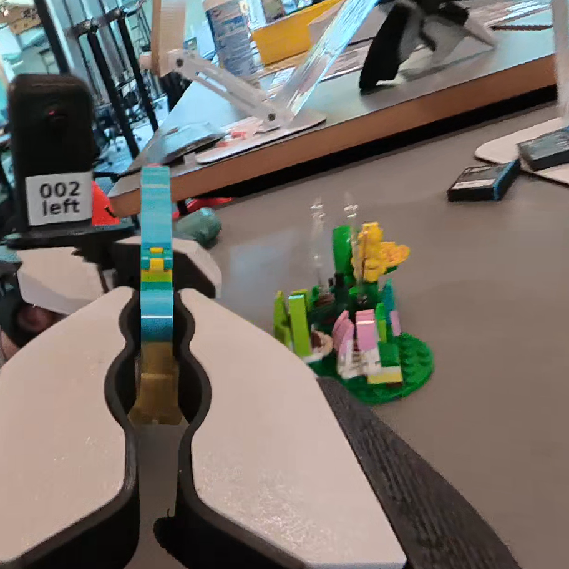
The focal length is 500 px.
- Identify whichever of the spot at 244,432 and the spot at 477,360 lies farther from the camera.
- It's the spot at 477,360.
- Measure the straight-line distance from the spot at 334,422 to the spot at 324,124. Measure in inches.
- roughly 23.9 inches
- For this image, determine the depth of the spot at 163,410. Measure in inches.
- Maybe 4.9 inches.
- Camera-to-spot at 324,124 range, in inches?
- Estimated at 25.8 inches.
- i need the depth for the spot at 456,140
Measure in inches.
- The depth is 24.4 inches.
- Measure the spot at 244,432 to the spot at 477,360, straight line. Measure in inches.
- It comes to 9.1 inches.
